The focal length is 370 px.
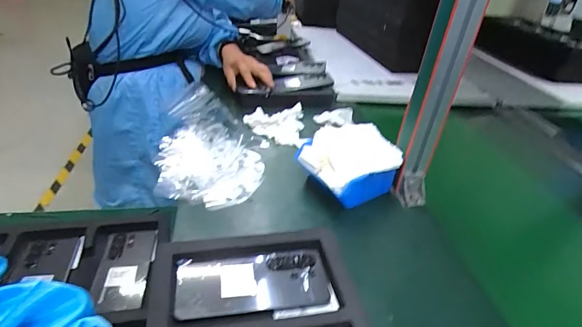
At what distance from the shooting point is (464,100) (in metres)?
0.99

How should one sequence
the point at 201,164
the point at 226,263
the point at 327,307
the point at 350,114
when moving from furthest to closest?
the point at 350,114 → the point at 201,164 → the point at 226,263 → the point at 327,307

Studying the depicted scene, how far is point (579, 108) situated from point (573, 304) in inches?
26.89

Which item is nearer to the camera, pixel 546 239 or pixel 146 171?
pixel 146 171

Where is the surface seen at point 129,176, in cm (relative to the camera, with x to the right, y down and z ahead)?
(-45.3, 3.7, 102.9)

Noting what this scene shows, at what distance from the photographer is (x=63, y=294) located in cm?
26.1

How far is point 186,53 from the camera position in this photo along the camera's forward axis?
3.453ft

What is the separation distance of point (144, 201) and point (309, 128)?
1.856ft

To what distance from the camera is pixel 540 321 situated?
1.29 metres

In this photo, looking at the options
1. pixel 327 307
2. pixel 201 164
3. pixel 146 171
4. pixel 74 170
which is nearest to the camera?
pixel 327 307

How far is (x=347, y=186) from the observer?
1.783 ft

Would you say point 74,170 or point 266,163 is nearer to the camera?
point 266,163

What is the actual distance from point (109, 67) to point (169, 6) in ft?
0.73

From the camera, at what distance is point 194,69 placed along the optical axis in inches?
43.08

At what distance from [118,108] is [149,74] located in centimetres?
12.3

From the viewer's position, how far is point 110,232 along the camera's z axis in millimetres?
659

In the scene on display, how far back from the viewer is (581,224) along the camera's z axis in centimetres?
133.3

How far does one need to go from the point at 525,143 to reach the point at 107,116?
42.35 inches

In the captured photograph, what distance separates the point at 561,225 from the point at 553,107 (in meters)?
0.61

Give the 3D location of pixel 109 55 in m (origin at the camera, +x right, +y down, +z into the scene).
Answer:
(-0.458, -0.273, 0.930)

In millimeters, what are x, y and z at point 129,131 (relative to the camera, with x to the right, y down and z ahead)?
(-430, -86, 978)

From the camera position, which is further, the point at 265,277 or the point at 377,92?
the point at 377,92

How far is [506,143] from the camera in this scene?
92.2 cm
